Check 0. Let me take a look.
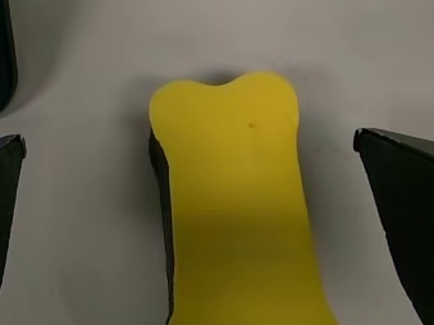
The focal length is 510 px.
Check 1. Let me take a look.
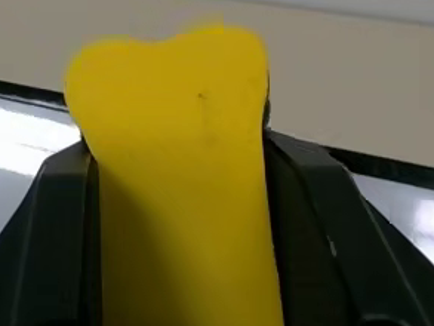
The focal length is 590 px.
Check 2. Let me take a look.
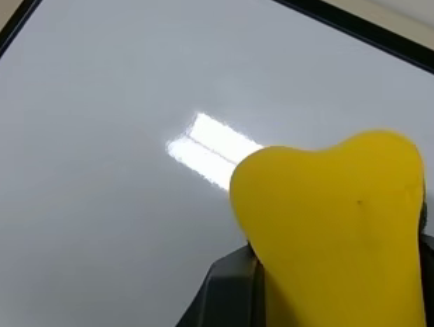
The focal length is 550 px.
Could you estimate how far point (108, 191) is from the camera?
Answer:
approx. 13 cm
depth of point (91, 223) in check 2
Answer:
approx. 13 cm
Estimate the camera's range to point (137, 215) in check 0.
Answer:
approx. 13 cm
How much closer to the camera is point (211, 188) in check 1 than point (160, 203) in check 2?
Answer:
4 cm
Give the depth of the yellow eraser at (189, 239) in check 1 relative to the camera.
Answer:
approx. 9 cm
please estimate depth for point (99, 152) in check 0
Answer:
approx. 13 cm
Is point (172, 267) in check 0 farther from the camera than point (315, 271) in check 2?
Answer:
yes
